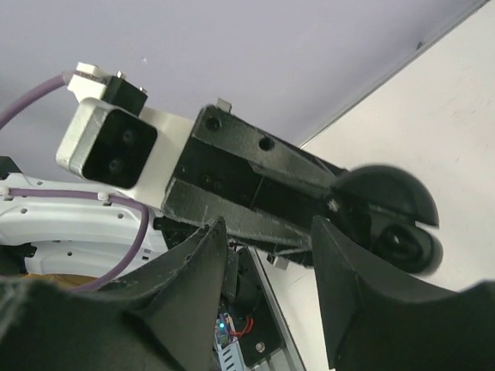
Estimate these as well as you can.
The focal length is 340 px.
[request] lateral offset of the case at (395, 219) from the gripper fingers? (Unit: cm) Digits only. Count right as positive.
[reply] +5.0
